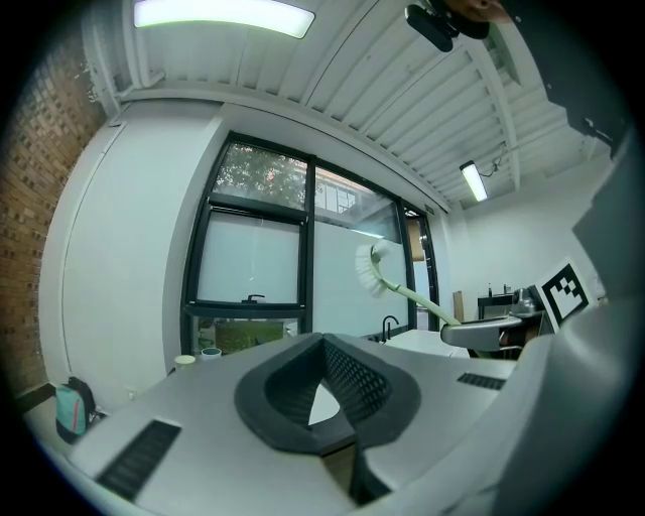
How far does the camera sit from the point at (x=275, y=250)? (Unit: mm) 1300
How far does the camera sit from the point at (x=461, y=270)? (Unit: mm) 2424
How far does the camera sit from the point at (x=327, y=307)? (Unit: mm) 1404
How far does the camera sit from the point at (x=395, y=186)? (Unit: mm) 2169
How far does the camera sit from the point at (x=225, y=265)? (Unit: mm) 1079
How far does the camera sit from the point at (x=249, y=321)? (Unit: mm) 1075
